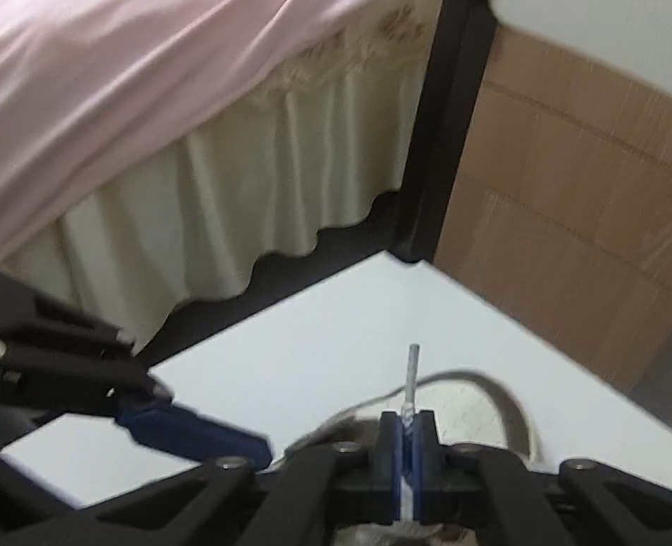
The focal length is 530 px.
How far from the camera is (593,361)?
2.289 ft

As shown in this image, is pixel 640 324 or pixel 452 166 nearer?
pixel 452 166

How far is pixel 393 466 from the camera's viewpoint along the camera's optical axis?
0.097 metres

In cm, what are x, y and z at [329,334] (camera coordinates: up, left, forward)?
(-3.9, 0.5, 33.3)

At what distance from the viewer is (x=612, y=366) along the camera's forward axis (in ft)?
2.219

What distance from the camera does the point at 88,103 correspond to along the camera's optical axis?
1.454 feet

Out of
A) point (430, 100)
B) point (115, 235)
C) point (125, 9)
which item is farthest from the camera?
point (115, 235)

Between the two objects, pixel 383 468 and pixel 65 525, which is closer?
pixel 65 525

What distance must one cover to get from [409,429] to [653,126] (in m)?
0.539

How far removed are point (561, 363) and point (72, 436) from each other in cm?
30.3

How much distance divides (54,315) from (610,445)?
0.961 feet

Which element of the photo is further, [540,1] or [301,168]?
[301,168]

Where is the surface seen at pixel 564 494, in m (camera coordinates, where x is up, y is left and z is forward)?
(-0.037, -0.038, 0.077)

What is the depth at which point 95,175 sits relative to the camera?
0.487 m

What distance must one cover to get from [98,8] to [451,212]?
1.835ft

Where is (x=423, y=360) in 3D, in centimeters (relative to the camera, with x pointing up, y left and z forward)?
(-5.3, -5.3, 31.8)

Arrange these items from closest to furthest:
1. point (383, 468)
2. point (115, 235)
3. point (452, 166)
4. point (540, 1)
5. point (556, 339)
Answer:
point (383, 468) → point (540, 1) → point (452, 166) → point (115, 235) → point (556, 339)

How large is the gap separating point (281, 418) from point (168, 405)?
0.121 metres

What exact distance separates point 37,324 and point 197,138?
43.7 centimetres

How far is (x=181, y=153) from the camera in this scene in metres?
0.562

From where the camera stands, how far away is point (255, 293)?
72.2 centimetres

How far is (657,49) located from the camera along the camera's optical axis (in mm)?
215

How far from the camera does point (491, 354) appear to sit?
1.060ft
